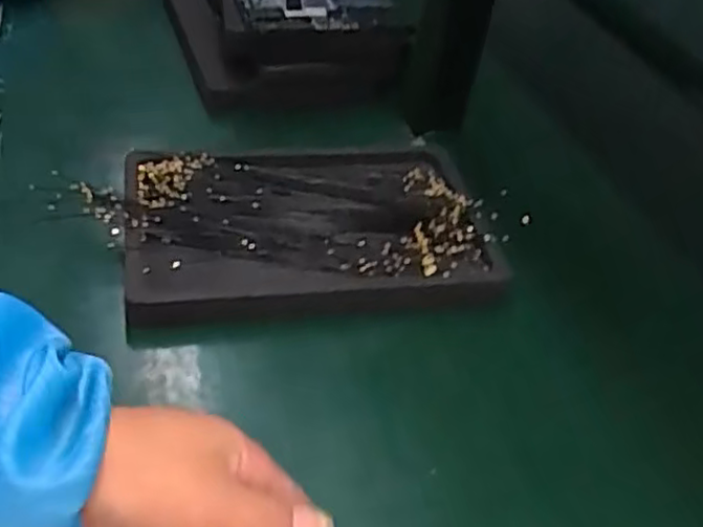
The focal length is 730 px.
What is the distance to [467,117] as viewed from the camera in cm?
61.5

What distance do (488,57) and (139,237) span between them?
0.315 meters

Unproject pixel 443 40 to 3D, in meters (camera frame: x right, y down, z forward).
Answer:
(0.073, -0.178, 0.584)

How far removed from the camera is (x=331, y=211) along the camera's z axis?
0.510 meters

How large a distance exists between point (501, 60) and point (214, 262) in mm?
306

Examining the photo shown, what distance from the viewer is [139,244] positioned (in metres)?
0.462

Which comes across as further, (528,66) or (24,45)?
(24,45)

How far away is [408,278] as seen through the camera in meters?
0.472

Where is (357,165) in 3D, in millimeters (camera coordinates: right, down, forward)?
(5, -75, 554)

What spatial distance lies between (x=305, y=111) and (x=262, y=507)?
1.309ft

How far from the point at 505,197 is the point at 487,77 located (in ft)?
0.450

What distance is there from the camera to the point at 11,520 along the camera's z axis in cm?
23.4

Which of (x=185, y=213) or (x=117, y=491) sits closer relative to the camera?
(x=117, y=491)

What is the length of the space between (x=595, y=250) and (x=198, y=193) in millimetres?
273

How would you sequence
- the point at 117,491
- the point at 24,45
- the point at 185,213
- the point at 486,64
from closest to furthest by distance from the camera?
the point at 117,491
the point at 185,213
the point at 486,64
the point at 24,45

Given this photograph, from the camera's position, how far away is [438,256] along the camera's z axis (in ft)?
1.616

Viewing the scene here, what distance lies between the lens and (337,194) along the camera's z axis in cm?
52.5

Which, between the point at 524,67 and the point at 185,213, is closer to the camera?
the point at 185,213

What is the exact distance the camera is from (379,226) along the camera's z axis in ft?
1.644

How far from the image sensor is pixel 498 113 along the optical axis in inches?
25.65

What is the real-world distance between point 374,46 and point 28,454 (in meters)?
0.451

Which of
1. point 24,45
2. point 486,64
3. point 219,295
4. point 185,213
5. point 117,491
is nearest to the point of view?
point 117,491

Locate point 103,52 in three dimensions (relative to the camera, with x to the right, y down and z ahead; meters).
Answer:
(-0.294, -0.250, 0.848)
